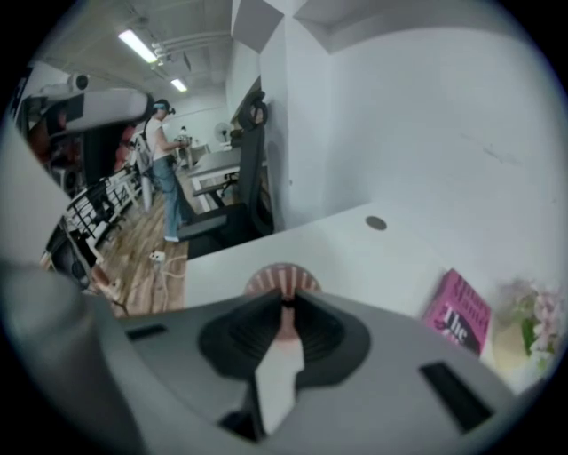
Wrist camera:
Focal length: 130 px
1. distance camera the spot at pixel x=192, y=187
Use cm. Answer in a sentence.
The spot at pixel x=192, y=187 lies at roughly 272.3 cm from the camera.
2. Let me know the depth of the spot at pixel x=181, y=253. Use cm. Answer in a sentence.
Relative to the camera, the spot at pixel x=181, y=253 sits at a depth of 126.5 cm.
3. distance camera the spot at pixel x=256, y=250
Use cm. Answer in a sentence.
The depth of the spot at pixel x=256, y=250 is 30.3 cm.
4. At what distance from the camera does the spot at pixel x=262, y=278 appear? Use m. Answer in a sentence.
Looking through the camera, the spot at pixel x=262, y=278 is about 0.150 m away.
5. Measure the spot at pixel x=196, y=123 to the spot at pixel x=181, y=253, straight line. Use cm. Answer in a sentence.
A straight line from the spot at pixel x=196, y=123 to the spot at pixel x=181, y=253 would be 531.0 cm long.
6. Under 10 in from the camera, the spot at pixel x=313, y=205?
no
